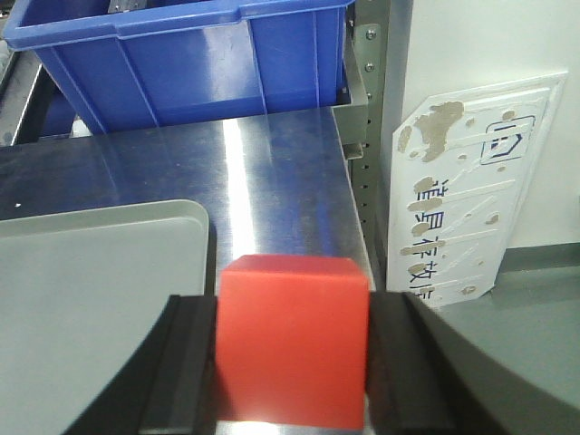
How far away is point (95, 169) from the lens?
0.494 meters

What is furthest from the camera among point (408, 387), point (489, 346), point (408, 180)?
point (489, 346)

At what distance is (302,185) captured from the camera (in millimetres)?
446

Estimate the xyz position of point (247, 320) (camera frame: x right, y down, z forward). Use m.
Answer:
(-0.009, 0.025, 0.097)

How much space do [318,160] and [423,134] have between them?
40.7 centimetres

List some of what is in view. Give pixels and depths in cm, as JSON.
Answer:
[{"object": "bright red cube", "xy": [292, 341], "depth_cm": 9.7}]

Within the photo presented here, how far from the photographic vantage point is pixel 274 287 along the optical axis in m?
0.096

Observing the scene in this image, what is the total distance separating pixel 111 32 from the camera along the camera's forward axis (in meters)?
0.441

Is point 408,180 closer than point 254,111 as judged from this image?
No

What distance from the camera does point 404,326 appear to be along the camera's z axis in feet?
0.323

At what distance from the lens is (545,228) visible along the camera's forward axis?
1.082m

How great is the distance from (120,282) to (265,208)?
0.465 feet

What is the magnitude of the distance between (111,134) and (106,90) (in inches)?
2.14

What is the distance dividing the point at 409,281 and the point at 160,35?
2.748 feet

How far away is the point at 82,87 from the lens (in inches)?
19.54

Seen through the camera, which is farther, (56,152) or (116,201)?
(56,152)

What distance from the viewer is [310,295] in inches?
3.79

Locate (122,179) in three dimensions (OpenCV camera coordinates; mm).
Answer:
(-173, -25, 477)
